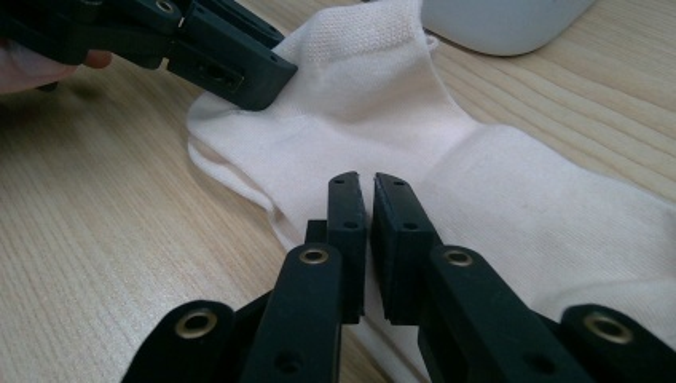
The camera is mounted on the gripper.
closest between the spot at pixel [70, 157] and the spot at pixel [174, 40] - The spot at pixel [174, 40]
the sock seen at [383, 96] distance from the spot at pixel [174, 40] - 7 cm
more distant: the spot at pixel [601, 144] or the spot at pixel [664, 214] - The spot at pixel [601, 144]
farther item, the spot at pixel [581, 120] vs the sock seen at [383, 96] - The spot at pixel [581, 120]
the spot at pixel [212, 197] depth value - 12 cm
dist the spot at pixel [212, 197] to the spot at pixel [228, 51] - 5 cm
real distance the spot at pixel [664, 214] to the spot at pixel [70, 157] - 20 cm
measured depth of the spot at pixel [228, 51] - 12 cm
